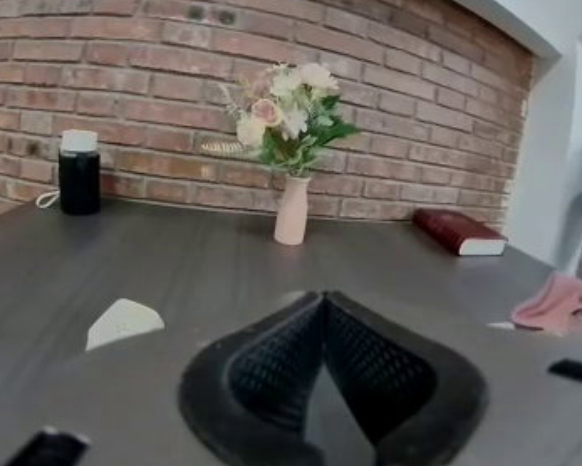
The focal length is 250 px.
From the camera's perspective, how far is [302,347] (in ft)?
0.337

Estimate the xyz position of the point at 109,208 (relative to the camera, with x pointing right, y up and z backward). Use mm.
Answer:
(-384, 33, -487)

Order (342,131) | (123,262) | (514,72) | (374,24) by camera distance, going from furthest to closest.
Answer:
1. (514,72)
2. (374,24)
3. (342,131)
4. (123,262)

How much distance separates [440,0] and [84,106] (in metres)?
0.986

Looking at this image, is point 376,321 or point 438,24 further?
point 438,24

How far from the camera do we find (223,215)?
57.2 centimetres

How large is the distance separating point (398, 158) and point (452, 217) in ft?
0.762

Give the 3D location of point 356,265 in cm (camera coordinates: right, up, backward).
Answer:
(11.3, -6.0, -44.4)

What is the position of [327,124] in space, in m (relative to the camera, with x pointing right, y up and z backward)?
(0.063, 0.185, -0.403)

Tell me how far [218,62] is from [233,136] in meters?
0.170

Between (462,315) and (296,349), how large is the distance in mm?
338

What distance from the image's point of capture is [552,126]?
1.807 feet

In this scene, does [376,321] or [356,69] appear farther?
[356,69]

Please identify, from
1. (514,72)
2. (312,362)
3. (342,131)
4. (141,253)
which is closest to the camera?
(312,362)

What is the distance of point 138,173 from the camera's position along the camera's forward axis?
535 millimetres

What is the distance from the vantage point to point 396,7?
44.3 centimetres

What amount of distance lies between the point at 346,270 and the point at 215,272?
207 millimetres

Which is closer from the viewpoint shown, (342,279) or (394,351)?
(394,351)

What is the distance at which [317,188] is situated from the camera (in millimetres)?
618

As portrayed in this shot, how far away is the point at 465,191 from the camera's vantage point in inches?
27.91

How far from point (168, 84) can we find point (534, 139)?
1.175 meters

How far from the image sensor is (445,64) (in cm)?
52.6

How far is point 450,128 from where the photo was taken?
1.999ft
